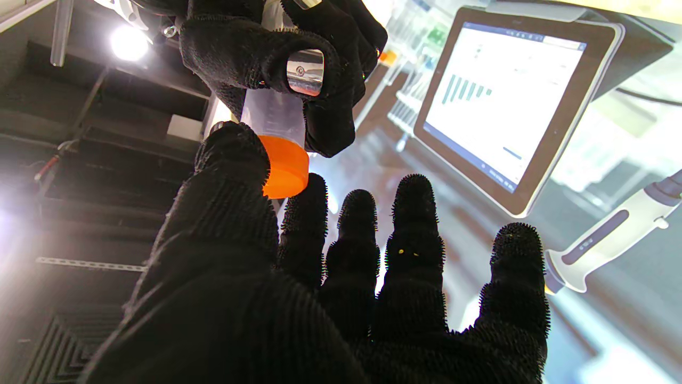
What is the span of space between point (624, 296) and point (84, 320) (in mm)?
2482

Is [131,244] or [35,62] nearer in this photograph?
[131,244]

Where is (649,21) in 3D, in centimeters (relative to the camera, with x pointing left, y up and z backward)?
(-54.1, 29.3, -48.9)

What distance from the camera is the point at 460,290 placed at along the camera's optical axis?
642 mm

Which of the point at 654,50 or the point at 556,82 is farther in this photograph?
the point at 556,82

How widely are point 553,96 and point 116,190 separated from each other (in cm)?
386.6

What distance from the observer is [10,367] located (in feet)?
5.378

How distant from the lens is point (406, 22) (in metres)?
0.972

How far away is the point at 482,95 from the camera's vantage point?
0.707 meters

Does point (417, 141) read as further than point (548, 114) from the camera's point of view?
Yes

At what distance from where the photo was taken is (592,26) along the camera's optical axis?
0.556m

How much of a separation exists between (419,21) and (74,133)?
386.8cm

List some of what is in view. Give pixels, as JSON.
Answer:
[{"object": "test tube", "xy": [274, 114]}]

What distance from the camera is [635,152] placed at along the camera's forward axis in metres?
0.466

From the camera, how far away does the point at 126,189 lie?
325.7 centimetres

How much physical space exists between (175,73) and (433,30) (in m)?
4.450

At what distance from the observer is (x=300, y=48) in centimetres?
9.8

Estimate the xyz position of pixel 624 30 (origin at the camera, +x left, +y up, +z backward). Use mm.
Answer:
(-520, 291, -514)
